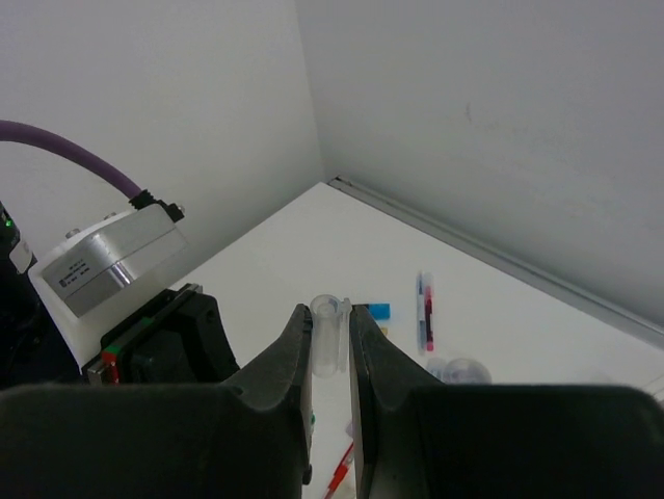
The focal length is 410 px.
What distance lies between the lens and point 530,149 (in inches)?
23.13

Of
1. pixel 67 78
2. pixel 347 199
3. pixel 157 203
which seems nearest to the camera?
pixel 157 203

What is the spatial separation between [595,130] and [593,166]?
0.165ft

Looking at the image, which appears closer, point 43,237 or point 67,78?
point 67,78

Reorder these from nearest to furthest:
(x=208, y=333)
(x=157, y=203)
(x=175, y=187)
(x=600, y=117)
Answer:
(x=157, y=203) < (x=208, y=333) < (x=600, y=117) < (x=175, y=187)

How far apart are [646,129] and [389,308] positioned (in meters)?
0.393

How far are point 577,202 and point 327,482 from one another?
504mm

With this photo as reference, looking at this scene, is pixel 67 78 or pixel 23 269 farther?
pixel 67 78

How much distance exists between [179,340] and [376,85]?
65.6cm

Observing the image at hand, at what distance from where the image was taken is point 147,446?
0.031 m

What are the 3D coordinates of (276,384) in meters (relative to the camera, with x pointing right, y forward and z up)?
(-0.011, 0.079, -0.026)

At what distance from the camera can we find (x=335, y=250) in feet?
2.432

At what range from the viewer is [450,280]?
655 mm

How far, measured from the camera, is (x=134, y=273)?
0.158 metres

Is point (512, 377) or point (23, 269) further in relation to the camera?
point (512, 377)

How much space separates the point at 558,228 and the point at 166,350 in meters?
0.614

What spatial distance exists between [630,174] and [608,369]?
0.824ft

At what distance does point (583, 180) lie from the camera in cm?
55.6

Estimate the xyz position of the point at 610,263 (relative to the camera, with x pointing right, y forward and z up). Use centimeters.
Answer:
(41.0, 59.0, -2.1)

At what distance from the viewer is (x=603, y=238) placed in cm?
57.8

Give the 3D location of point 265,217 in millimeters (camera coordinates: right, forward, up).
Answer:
(-155, 956, 74)

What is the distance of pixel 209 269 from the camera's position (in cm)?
74.9

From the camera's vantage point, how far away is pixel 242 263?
29.44 inches
